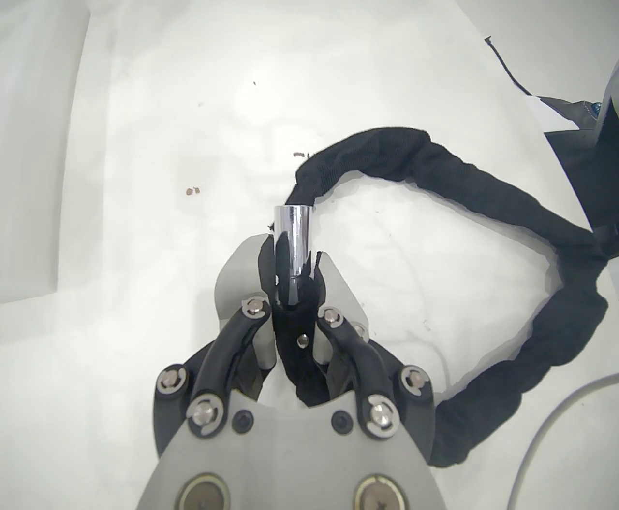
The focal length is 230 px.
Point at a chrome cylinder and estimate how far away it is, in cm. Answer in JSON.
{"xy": [291, 227], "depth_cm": 11.7}
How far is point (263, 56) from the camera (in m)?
0.188
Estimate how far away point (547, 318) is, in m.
0.129
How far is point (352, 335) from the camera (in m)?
0.084
